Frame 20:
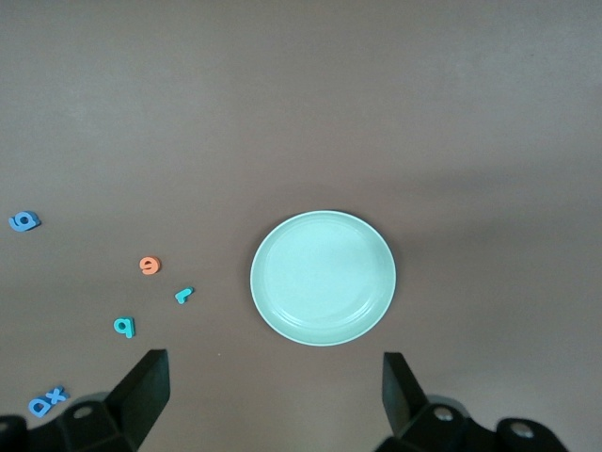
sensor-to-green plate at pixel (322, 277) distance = 52 cm
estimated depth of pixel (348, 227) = 50 cm
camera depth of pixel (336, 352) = 55 cm
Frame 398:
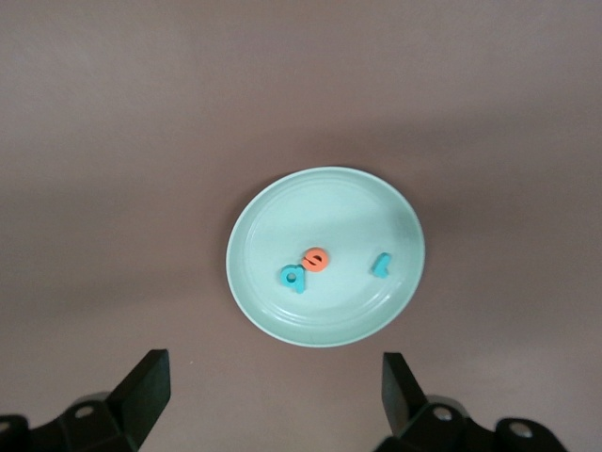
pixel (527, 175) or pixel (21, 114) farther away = Pixel (527, 175)
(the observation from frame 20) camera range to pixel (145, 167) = 48 cm
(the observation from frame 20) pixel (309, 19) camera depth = 44 cm
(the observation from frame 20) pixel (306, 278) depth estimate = 52 cm
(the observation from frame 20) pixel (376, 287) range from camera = 52 cm
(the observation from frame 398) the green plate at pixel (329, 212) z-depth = 37 cm
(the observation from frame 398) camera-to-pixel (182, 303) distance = 39 cm
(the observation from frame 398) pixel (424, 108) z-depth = 34 cm
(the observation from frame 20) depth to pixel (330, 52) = 45 cm
